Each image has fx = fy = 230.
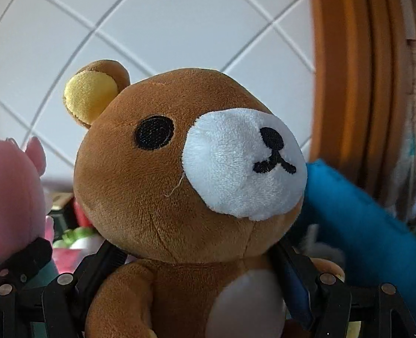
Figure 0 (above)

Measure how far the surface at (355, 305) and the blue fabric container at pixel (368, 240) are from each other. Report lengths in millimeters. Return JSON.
{"value_mm": 483}
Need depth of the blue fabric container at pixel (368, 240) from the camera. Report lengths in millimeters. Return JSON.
{"value_mm": 414}
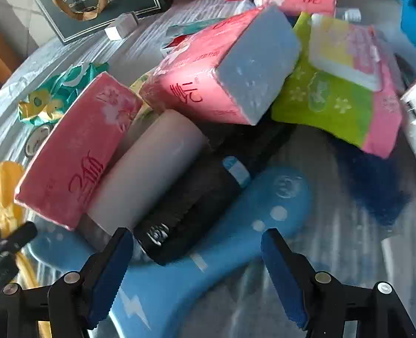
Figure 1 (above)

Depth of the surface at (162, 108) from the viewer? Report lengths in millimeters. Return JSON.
{"value_mm": 165}
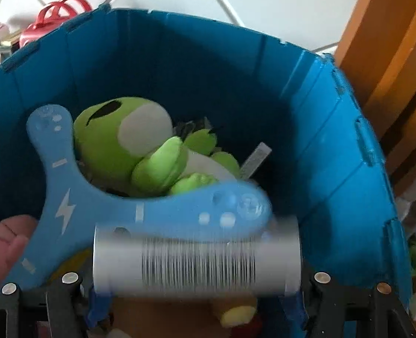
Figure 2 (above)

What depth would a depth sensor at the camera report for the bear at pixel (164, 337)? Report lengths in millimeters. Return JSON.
{"value_mm": 130}
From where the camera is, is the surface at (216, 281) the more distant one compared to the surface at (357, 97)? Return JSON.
{"value": false}
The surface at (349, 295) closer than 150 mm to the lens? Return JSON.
{"value": true}
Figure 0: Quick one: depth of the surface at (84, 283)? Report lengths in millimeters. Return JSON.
{"value_mm": 70}
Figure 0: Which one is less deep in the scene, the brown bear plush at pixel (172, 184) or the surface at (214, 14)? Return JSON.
{"value": "brown bear plush at pixel (172, 184)"}
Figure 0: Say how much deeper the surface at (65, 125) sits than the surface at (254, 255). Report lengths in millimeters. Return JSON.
{"value_mm": 490}
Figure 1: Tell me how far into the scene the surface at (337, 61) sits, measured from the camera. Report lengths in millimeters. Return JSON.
{"value_mm": 137}
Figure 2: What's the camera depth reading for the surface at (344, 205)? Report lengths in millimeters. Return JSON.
{"value_mm": 174}
